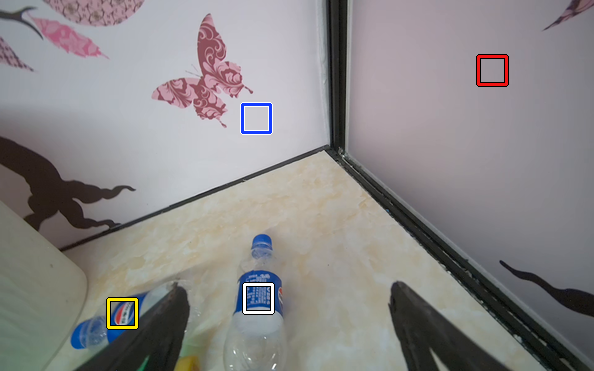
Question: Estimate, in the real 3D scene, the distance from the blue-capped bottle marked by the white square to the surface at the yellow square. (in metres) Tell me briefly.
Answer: Roughly 0.163 m in a straight line.

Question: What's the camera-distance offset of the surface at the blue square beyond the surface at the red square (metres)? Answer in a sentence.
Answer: The surface at the blue square is farther by 0.264 m.

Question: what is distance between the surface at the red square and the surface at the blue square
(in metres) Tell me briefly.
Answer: Estimated: 0.388 m.

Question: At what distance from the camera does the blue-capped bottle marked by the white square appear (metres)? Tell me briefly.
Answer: Close to 0.229 m.

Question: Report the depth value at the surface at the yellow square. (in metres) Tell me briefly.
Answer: 0.242 m, roughly.

